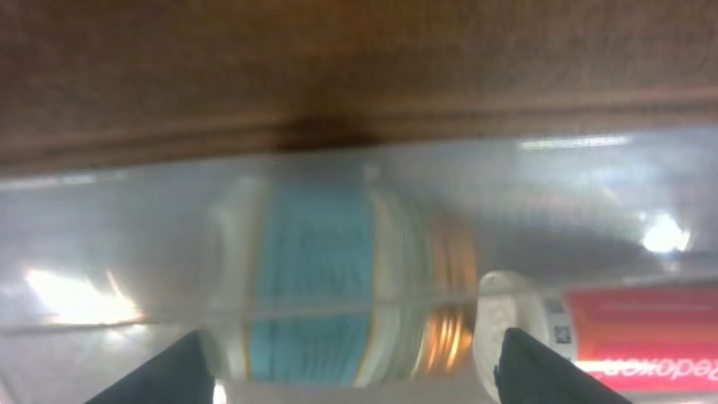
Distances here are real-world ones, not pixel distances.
distance the spot at 445,334 and the spot at 271,135
78 mm.

Can you tell how far the spot at 156,242 is from the camera?
117 mm.

Find the distance between the spot at 66,163 and the camera.
106 mm.

Camera-to-spot at 592,311 range?
106 mm.

What's the range from the camera to the spot at 271,135?
106 mm.

